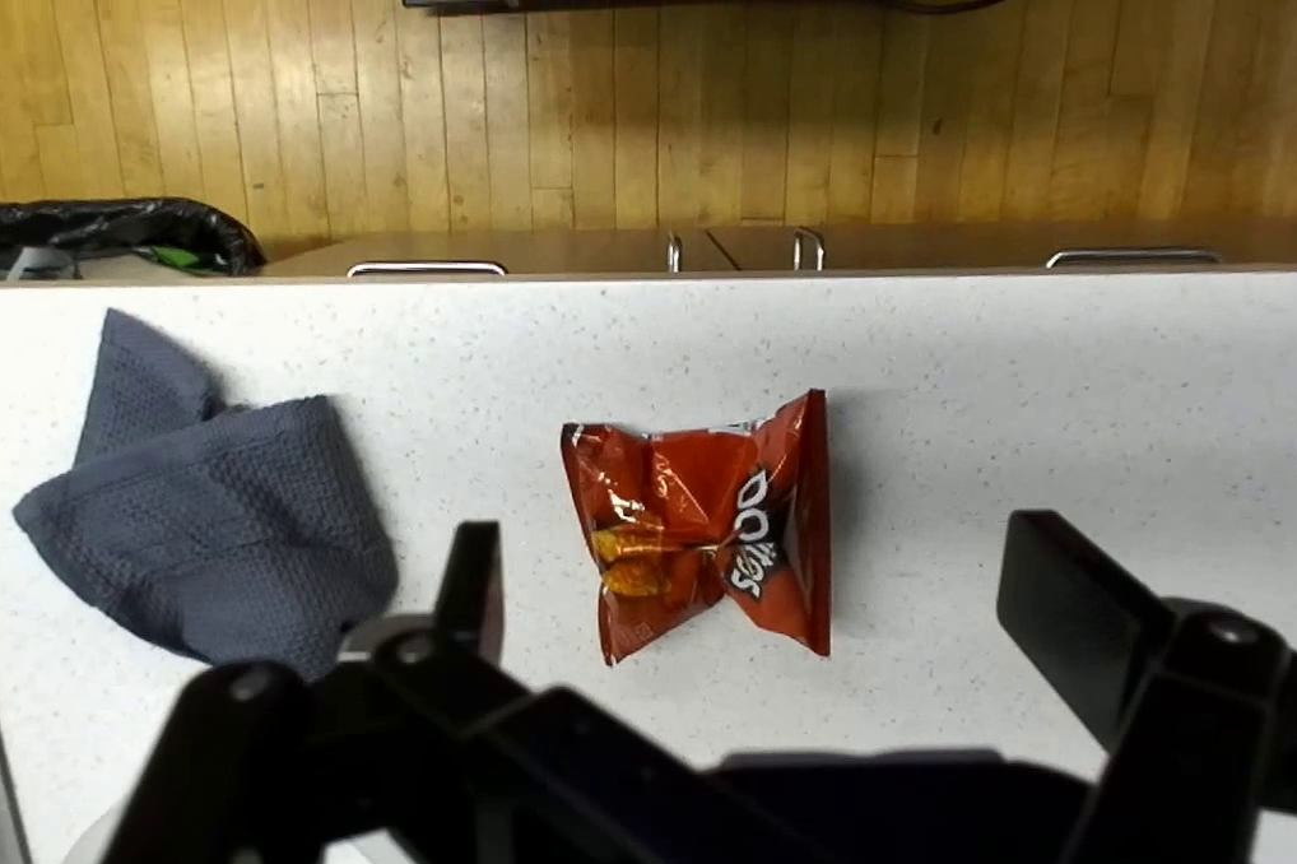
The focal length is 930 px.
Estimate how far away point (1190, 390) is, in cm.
45.3
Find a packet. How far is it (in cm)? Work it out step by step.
Pixel: (698, 521)
Endpoints: (584, 538), (830, 522)
Apparent span = √((830 − 584)² + (538 − 522)²) = 247 px
Real span ≈ 11.5 cm
Distance = focal length × real span ÷ apparent span = 930 × 11.5 ÷ 247 = 43.3 cm
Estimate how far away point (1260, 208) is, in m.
1.307
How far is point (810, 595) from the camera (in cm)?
44.5
